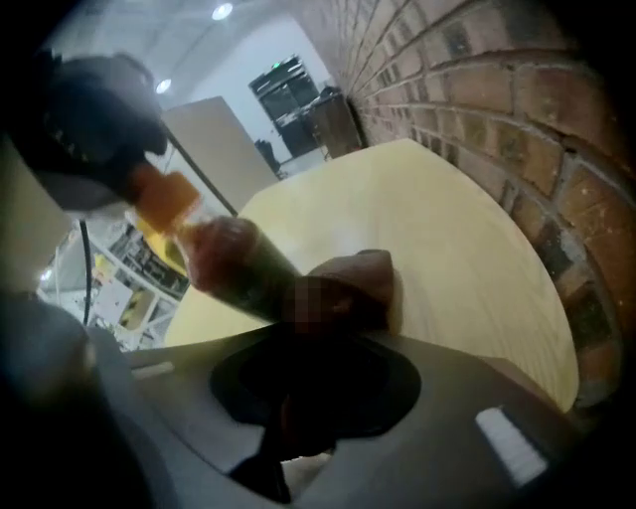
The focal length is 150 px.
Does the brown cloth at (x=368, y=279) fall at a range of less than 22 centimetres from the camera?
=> yes
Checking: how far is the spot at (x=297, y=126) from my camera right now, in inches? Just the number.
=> 147.2
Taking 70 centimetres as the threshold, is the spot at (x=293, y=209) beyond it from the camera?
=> no
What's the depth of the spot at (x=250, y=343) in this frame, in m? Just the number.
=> 0.065
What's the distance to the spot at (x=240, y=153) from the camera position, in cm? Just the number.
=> 147.8
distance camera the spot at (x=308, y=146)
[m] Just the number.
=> 4.148
